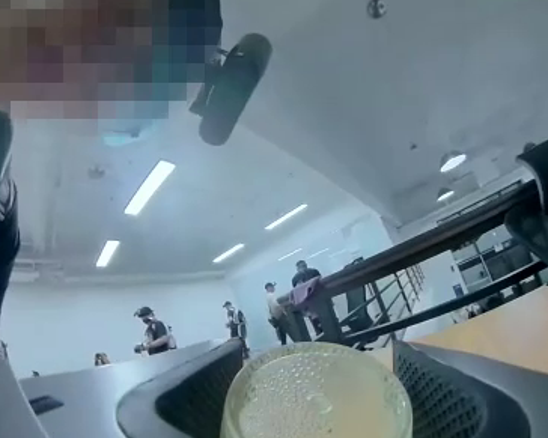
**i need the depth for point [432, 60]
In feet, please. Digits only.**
7.7

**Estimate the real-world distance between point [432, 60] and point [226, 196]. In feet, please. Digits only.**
13.5

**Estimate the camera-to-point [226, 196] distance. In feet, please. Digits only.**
14.5

